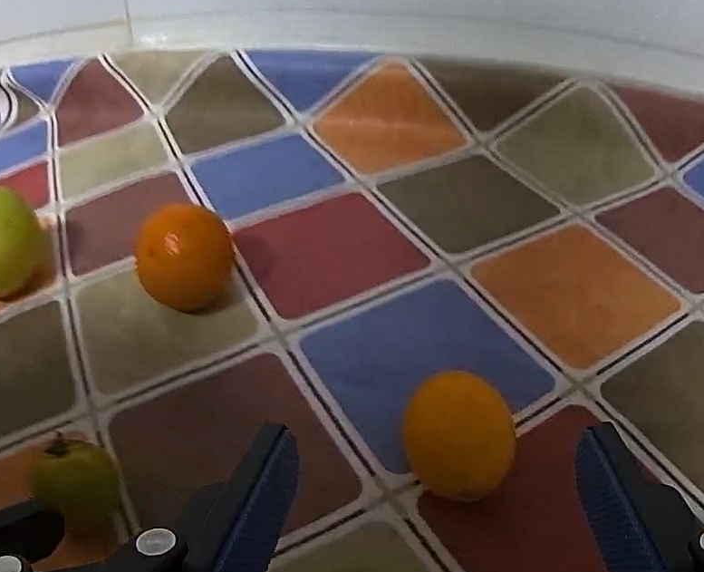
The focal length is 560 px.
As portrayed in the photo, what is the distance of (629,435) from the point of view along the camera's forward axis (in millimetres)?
166

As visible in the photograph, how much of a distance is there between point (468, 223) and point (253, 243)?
0.325ft

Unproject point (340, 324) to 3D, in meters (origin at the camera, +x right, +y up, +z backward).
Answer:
(-0.005, -0.014, -0.212)

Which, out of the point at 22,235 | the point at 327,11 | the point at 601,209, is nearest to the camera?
the point at 22,235

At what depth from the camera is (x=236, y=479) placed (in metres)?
0.10

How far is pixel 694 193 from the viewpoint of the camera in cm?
26.5

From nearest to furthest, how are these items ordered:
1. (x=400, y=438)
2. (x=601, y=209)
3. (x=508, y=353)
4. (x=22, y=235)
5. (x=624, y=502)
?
(x=624, y=502), (x=400, y=438), (x=508, y=353), (x=22, y=235), (x=601, y=209)

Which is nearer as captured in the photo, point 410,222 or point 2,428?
point 2,428

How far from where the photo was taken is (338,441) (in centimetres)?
17.4

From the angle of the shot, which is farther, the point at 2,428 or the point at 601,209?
the point at 601,209

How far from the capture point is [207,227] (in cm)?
20.5

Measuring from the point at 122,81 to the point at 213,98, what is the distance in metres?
0.08

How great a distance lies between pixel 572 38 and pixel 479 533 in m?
0.28

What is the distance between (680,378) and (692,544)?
13.4 centimetres

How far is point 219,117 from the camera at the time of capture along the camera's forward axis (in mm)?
338

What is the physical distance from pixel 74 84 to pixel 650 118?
1.264 feet

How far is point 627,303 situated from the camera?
21.0cm

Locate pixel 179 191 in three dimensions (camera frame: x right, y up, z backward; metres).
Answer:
(-0.093, 0.049, -0.286)

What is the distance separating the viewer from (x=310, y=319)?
0.21 metres

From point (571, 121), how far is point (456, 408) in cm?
20.7

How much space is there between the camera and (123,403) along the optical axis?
188mm

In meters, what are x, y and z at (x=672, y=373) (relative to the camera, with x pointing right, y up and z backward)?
(0.118, -0.033, -0.182)
